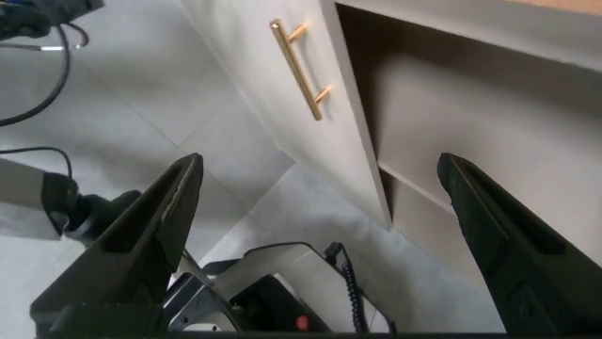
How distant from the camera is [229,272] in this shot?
91.8 cm

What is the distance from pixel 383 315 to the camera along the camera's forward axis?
780mm

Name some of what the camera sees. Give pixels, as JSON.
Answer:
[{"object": "handle", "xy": [296, 69]}]
